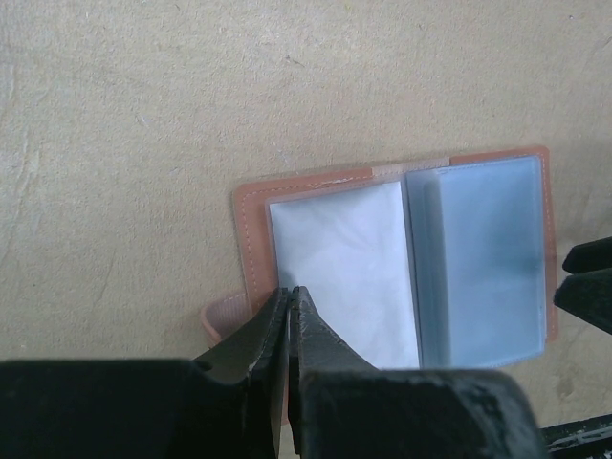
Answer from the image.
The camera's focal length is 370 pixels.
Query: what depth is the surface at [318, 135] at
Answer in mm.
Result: It's roughly 154 millimeters from the lens.
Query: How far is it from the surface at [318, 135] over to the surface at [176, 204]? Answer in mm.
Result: It's about 63 millimeters.
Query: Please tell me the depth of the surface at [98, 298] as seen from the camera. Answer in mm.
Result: 136 millimeters, roughly.
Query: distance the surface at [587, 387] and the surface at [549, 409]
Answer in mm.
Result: That's roughly 30 millimeters.
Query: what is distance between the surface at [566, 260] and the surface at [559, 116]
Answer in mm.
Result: Roughly 78 millimeters.
